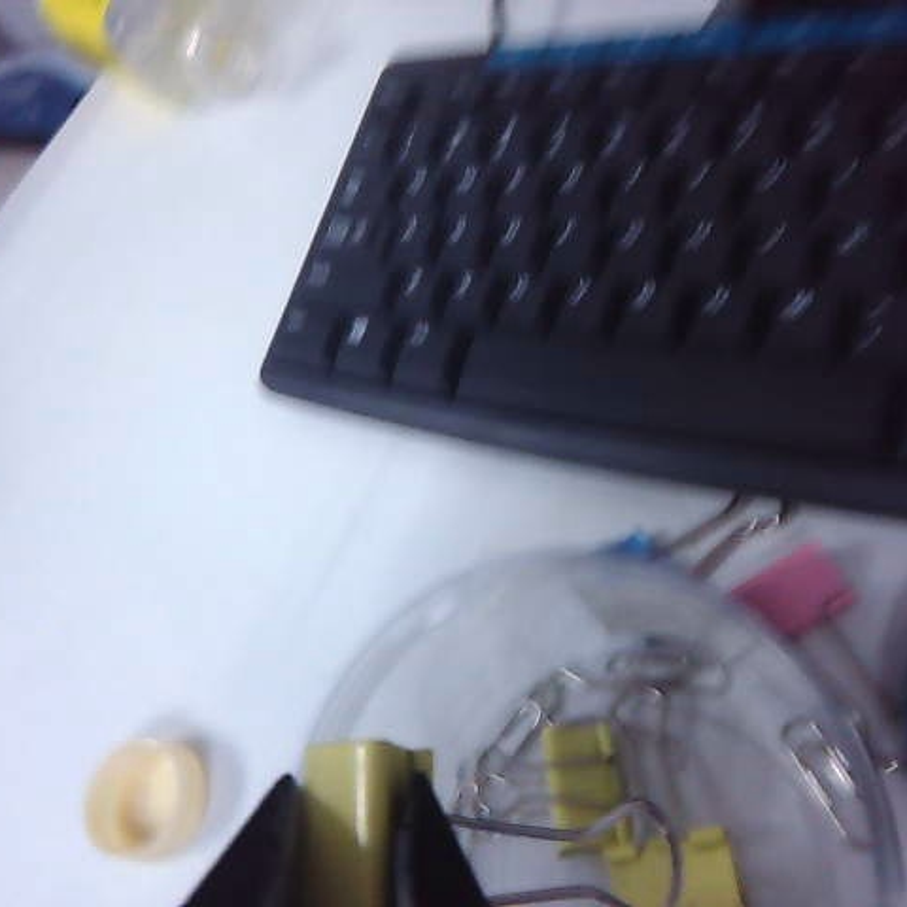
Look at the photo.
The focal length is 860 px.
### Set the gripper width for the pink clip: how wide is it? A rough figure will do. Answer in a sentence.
The physical width of the pink clip comes out to 2 cm.

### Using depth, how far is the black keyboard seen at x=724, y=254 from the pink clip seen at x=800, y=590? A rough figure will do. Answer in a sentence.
The real-world distance between the black keyboard seen at x=724, y=254 and the pink clip seen at x=800, y=590 is approximately 9 cm.

